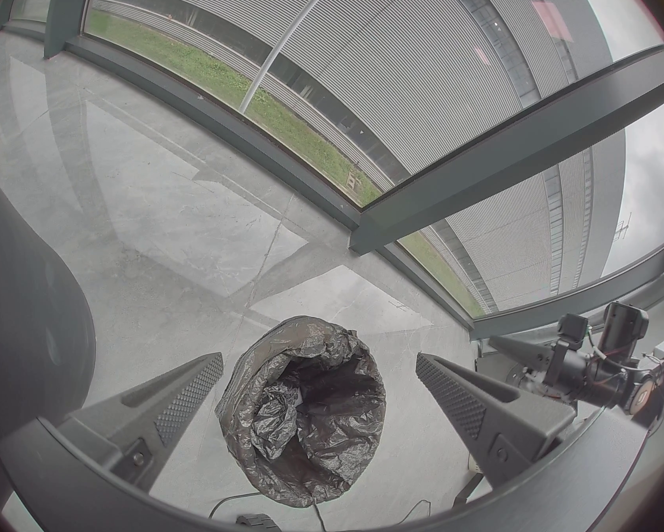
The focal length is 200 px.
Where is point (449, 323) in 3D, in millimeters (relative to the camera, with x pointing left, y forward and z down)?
(-759, 1202, 374)

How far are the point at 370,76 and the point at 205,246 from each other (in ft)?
1.850

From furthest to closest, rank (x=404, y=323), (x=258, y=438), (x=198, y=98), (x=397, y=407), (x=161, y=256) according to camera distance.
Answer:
(x=404, y=323), (x=397, y=407), (x=198, y=98), (x=161, y=256), (x=258, y=438)

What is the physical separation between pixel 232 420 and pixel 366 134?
67.4cm

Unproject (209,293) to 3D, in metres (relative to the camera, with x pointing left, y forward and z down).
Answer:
(0.255, 0.383, 0.060)

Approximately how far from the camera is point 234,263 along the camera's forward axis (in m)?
0.439

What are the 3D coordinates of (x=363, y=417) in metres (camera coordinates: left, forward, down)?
(-0.053, 0.278, 0.236)

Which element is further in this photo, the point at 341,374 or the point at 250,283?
the point at 250,283

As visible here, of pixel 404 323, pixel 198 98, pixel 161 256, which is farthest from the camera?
pixel 404 323

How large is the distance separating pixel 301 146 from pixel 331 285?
0.453 metres

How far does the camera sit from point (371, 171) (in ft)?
2.069

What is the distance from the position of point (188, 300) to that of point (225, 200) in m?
0.264

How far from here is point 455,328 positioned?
1263 millimetres

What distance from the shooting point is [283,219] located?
0.574 m

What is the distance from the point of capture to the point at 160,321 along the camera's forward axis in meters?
0.302

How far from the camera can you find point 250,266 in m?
0.465

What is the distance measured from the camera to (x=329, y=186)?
2.290 feet

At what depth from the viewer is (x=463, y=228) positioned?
0.731 metres

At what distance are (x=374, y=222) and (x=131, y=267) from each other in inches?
26.53

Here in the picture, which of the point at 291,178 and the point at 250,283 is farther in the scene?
the point at 291,178

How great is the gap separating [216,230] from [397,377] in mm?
774

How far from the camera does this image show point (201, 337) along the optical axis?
1.139 ft

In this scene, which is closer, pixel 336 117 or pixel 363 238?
pixel 336 117
